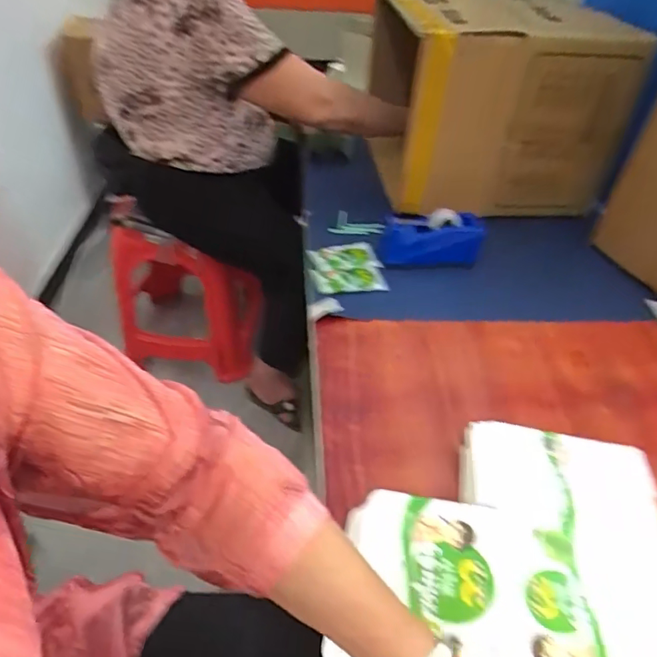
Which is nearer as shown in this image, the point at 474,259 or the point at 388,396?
the point at 388,396

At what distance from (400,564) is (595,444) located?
24.2cm

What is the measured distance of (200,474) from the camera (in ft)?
0.988

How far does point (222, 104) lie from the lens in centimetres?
94.7

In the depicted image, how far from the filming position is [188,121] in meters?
0.964

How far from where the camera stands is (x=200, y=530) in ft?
1.037

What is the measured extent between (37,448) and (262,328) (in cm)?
108.3

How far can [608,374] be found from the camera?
64.0 cm

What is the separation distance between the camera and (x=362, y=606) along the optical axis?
0.289 meters

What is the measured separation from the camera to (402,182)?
1025mm

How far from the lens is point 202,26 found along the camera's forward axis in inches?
33.69

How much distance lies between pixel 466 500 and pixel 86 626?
0.334 metres

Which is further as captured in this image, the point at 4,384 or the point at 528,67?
the point at 528,67

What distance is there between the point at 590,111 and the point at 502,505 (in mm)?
623

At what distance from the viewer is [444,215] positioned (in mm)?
777

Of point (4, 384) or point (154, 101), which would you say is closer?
point (4, 384)

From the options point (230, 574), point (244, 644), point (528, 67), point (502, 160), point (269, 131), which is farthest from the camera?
point (269, 131)

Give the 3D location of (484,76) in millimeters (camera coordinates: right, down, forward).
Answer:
(244, -392, 793)

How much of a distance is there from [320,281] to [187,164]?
454mm

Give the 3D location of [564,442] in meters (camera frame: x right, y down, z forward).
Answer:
(0.242, 0.116, 0.522)

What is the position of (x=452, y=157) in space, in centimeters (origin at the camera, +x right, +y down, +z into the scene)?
(23.7, -32.5, 96.9)

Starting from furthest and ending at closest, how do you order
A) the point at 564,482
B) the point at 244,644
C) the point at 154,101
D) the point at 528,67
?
1. the point at 154,101
2. the point at 528,67
3. the point at 564,482
4. the point at 244,644

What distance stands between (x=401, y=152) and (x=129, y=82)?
522 mm
